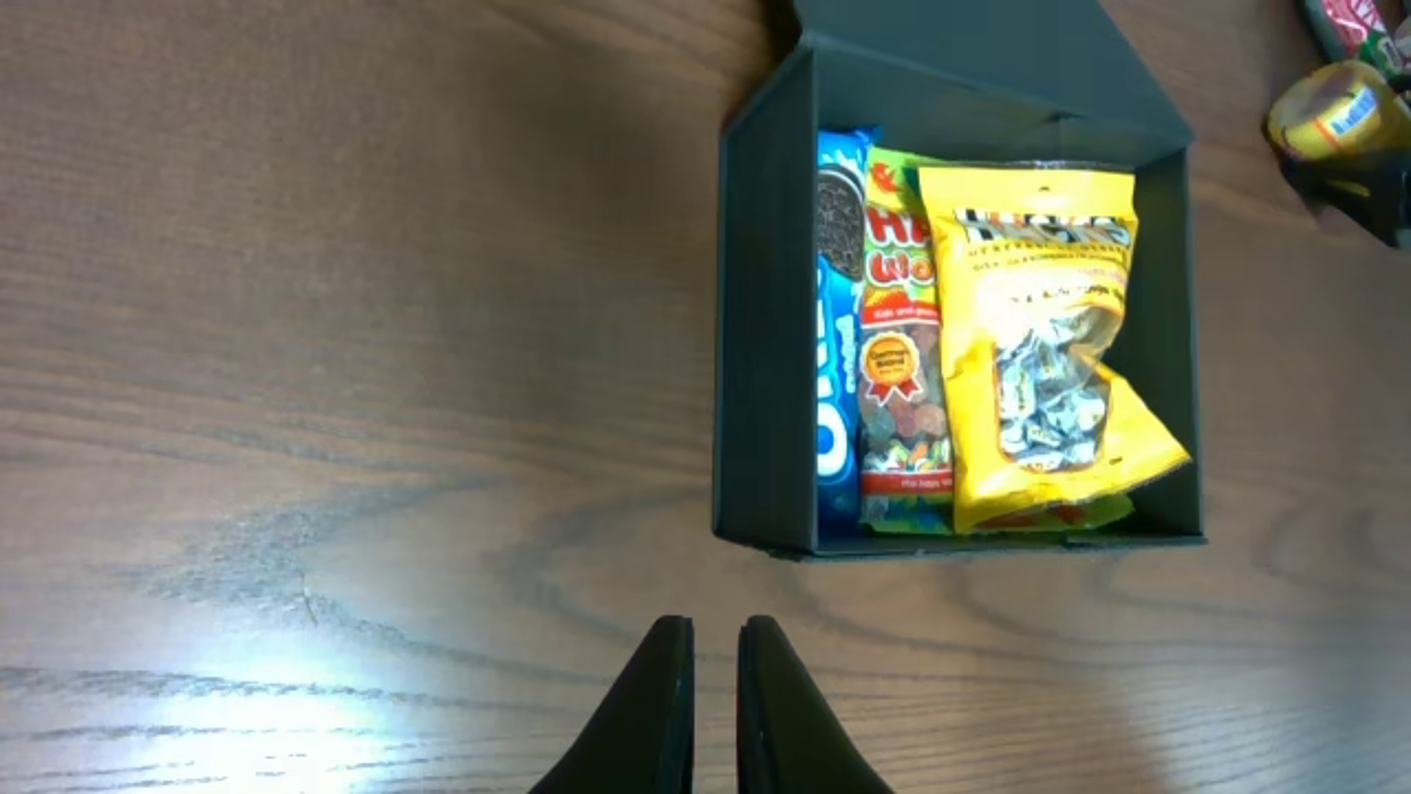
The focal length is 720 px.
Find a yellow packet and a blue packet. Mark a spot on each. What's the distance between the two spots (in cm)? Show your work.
Yellow packet: pixel (1061, 437), depth ~ 30.6 cm
Blue packet: pixel (841, 210), depth ~ 29.1 cm
Offset in the image plane ~ 13.5 cm
Depth offset = 30.6 - 29.1 = 1.5 cm
Total distance = sqrt(offset in the image plane**2 + depth offset**2) = sqrt(13.5**2 + 1.5**2) = 13.6 cm
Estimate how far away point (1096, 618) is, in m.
0.384
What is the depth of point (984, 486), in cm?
30.1
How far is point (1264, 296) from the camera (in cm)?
45.9
